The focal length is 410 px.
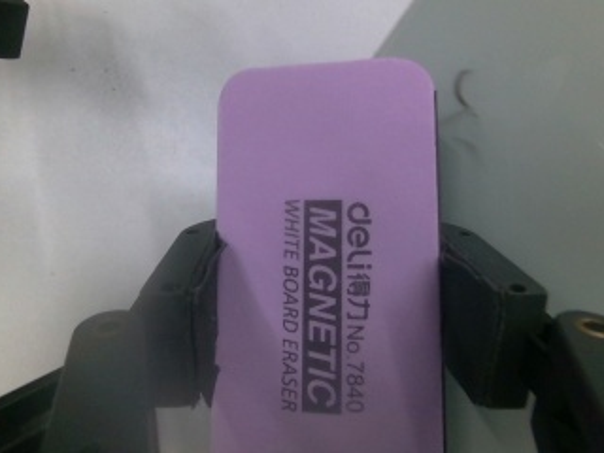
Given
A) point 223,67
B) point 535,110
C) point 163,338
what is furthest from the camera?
point 223,67

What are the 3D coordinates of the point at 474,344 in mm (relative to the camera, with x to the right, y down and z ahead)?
(30, 20, 72)

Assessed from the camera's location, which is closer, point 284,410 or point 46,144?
point 284,410

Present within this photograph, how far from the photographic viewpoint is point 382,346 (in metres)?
0.075

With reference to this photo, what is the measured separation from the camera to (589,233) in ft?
0.269

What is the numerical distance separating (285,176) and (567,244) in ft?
0.193

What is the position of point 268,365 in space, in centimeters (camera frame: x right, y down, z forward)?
(-0.7, 2.7, 8.0)

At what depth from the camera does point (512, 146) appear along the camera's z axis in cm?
9.3

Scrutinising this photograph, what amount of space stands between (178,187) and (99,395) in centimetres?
13.0

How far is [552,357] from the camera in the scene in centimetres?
6.4

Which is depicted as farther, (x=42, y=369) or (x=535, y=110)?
(x=42, y=369)

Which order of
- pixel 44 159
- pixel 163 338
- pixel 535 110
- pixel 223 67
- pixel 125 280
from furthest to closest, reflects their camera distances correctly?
pixel 223 67 > pixel 44 159 > pixel 125 280 > pixel 535 110 > pixel 163 338

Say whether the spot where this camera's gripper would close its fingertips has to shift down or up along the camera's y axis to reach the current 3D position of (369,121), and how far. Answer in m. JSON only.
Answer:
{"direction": "up", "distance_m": 0.027}

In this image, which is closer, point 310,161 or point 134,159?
point 310,161

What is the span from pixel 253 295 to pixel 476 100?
70 mm

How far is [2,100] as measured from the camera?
185mm

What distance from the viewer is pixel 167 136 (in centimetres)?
19.0

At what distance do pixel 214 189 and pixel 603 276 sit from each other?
0.138 metres

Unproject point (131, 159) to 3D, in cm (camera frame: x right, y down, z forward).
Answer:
(-7.6, -3.0, 17.8)

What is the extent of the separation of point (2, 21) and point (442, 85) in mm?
122

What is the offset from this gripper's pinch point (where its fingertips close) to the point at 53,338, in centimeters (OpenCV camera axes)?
(-8.4, 3.0, 1.5)

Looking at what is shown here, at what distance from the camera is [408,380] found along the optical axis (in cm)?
7.4

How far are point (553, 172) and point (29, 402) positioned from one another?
4.09 inches

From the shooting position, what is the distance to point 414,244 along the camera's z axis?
7.7 centimetres

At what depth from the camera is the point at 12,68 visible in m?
0.199

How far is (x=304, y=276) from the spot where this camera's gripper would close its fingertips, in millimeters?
35

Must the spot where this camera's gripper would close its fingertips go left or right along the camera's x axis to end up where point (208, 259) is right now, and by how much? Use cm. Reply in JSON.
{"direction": "left", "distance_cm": 2.2}
